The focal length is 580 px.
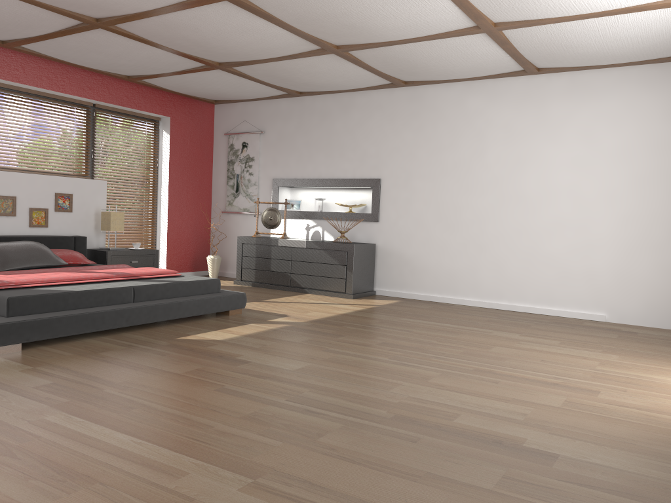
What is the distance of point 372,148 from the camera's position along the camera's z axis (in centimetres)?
687

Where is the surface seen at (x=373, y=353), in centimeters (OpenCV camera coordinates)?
(25, 67, 381)

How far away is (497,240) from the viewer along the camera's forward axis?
240 inches

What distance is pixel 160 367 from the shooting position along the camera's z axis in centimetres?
323

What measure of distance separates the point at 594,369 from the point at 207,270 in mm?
5808

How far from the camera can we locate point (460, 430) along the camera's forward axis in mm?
2442

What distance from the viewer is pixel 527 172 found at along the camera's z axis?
233 inches

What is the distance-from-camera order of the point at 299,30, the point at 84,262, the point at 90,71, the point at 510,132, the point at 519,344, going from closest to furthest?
the point at 519,344, the point at 299,30, the point at 84,262, the point at 510,132, the point at 90,71

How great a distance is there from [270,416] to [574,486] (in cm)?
122

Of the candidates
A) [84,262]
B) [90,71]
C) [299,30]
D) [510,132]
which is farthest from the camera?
[90,71]

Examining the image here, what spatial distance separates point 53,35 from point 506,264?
4.80m

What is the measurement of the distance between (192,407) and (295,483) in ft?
2.86

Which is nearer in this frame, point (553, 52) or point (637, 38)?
point (637, 38)

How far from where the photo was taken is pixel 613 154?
5.50m

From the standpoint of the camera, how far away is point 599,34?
435 centimetres

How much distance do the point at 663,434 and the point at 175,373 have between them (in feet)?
7.73

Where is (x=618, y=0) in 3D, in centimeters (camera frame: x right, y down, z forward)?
(182, -162, 375)

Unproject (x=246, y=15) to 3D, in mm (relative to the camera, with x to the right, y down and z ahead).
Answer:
(-672, -1775, 4367)

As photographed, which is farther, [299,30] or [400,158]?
[400,158]

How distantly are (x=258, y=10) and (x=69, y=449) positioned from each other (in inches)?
130

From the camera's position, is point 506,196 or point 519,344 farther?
point 506,196

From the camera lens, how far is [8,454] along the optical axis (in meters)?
2.02

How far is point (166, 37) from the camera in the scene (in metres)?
4.91
